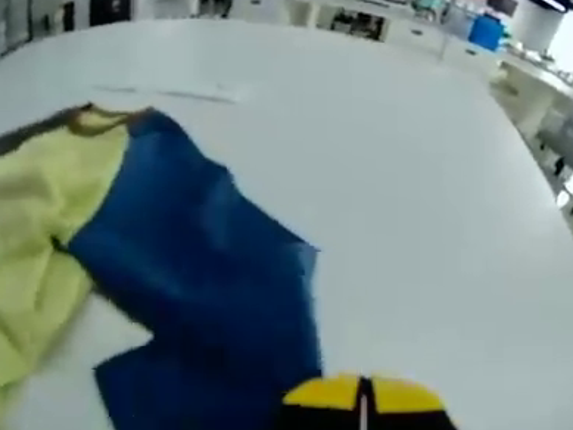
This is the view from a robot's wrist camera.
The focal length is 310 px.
Q1. Check whether the distance from the camera to point x=525, y=3 exceeds 190 centimeters.
Options: No | Yes
A1. Yes

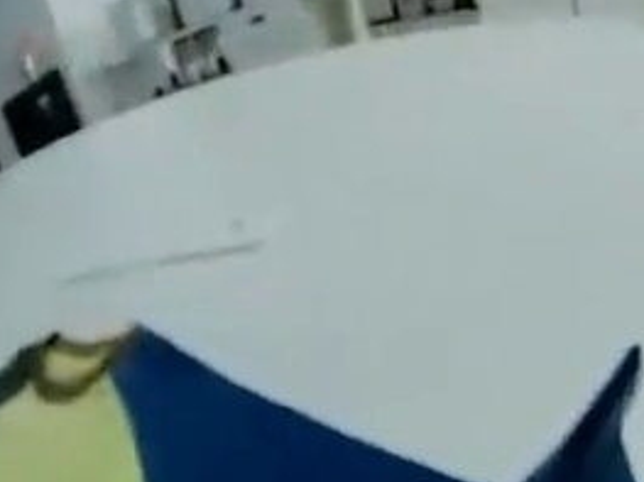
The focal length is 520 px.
Q2. Check whether the distance from the camera to point x=346, y=111 exceeds 33 centimeters.
Options: Yes | No
A2. Yes

